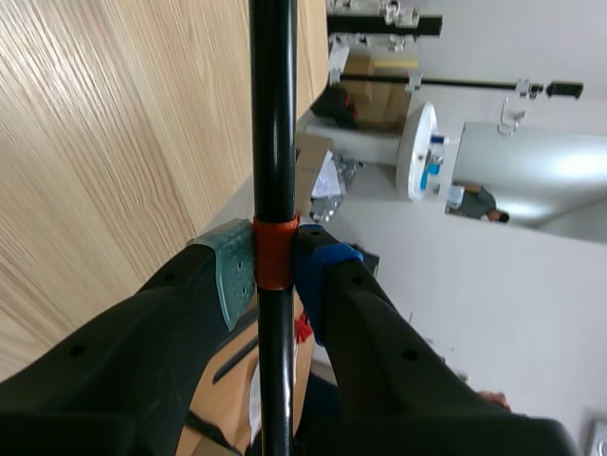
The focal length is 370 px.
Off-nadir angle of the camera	68 deg
